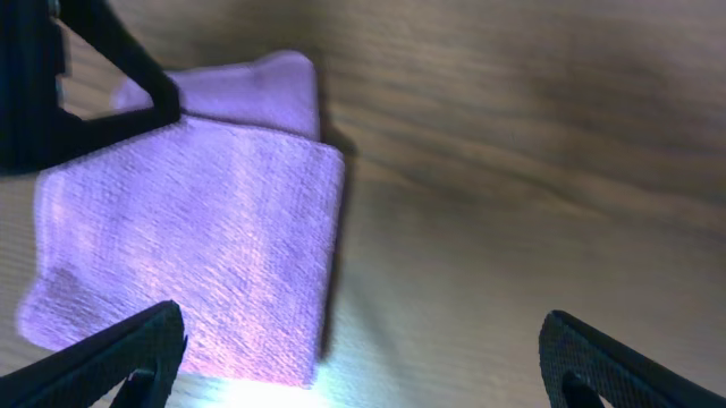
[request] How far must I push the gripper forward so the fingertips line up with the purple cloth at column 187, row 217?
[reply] roughly 0.101 m
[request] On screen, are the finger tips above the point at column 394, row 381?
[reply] yes
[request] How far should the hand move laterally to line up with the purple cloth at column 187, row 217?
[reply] left: 0.092 m
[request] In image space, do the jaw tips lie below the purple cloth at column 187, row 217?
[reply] yes
